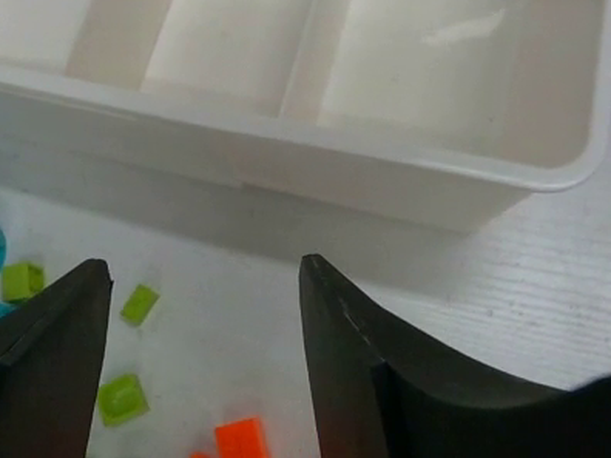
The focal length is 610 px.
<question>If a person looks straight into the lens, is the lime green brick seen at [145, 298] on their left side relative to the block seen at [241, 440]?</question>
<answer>no</answer>
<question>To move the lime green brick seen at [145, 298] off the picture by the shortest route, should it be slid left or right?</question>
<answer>left</answer>
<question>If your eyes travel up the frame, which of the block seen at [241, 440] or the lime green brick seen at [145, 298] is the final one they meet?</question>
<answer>the lime green brick</answer>
